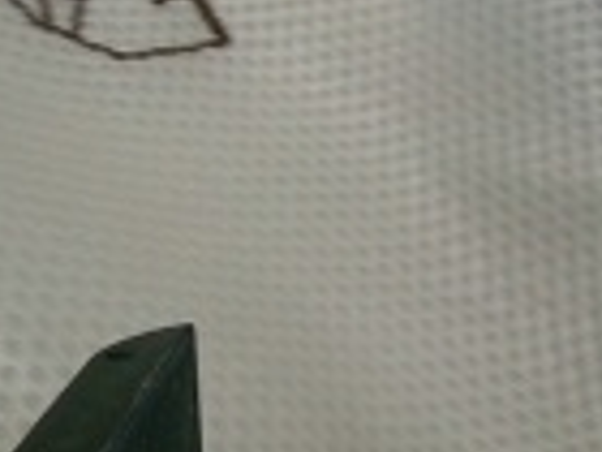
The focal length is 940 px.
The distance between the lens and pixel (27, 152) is 0.170 m.
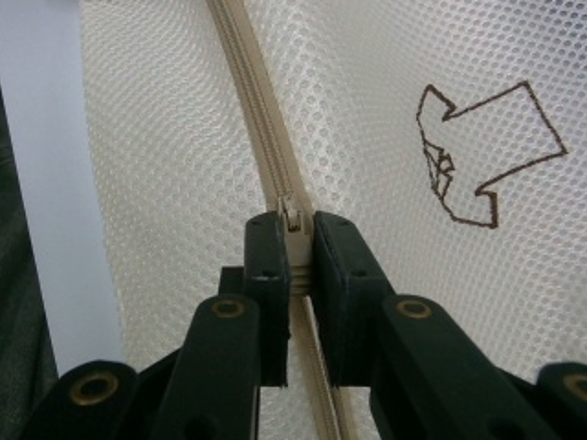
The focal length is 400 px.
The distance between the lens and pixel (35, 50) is 0.160 m.
